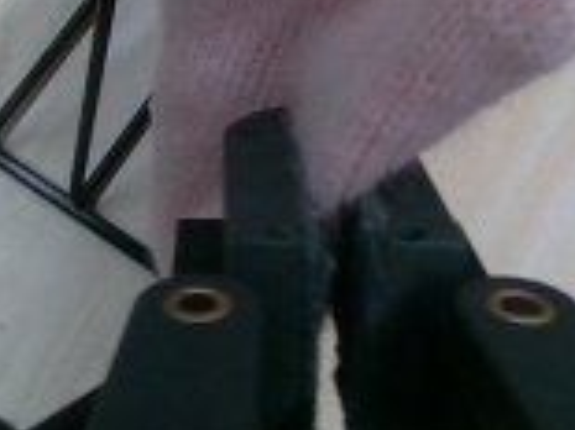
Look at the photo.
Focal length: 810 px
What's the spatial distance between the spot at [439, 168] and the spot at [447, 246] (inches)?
5.6 inches.
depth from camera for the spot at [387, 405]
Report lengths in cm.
8.6 centimetres.
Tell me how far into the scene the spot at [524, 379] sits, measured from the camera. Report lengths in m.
0.066 metres.
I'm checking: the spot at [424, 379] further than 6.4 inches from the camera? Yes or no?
No.
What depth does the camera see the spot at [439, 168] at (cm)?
22.1 centimetres.
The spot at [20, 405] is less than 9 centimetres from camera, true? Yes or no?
No.
